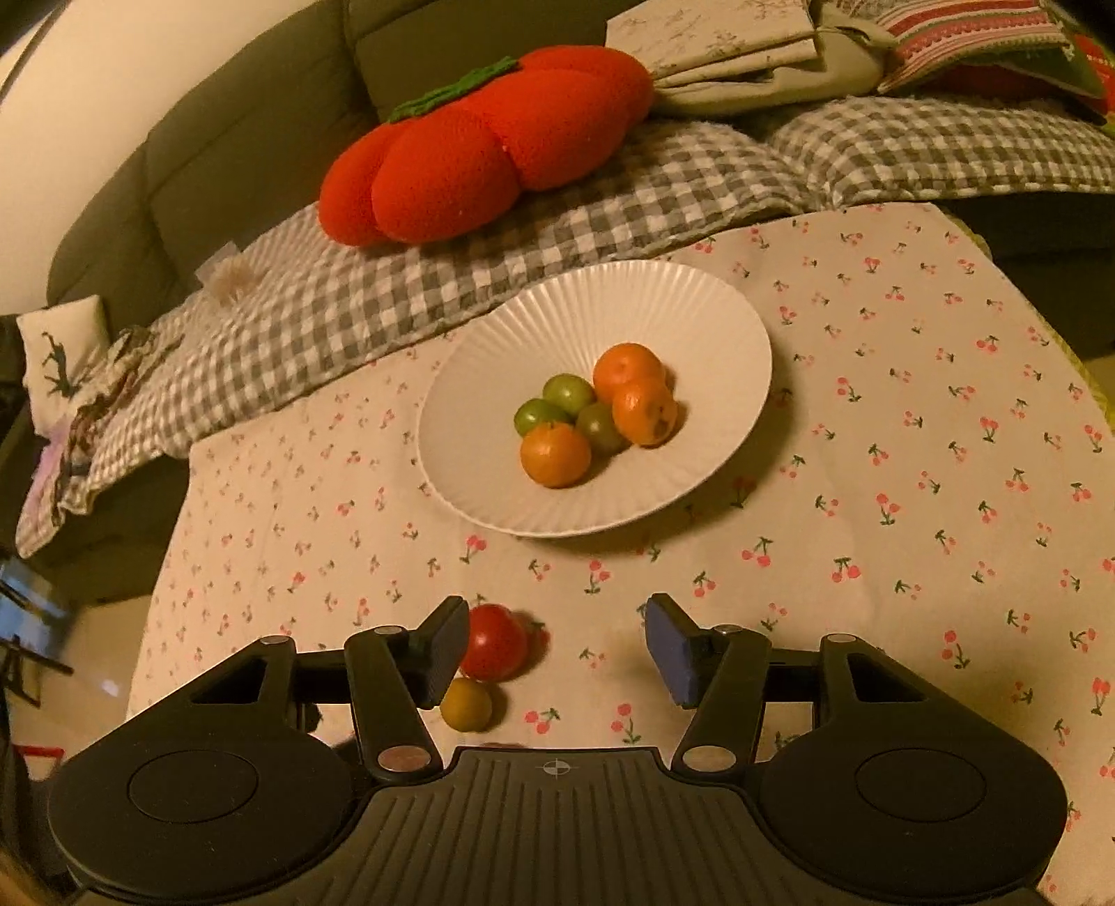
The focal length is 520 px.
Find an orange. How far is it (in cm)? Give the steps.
Pixel: (555, 454)
Edge pixels: (520, 455), (591, 455)
Size in pixels = 591 − 520 = 71 px
Actual size ≈ 3.7 cm
Depth = focal length × actual size ÷ size in pixels = 520 × 3.7 ÷ 71 = 27.1 cm
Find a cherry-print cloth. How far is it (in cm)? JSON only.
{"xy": [919, 492], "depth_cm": 21.5}
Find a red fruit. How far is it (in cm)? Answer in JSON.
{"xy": [497, 652], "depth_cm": 23.1}
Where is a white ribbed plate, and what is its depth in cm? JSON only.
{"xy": [702, 328], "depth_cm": 29.5}
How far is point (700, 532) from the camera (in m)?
0.25
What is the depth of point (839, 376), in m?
0.27
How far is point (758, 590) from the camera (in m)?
0.22
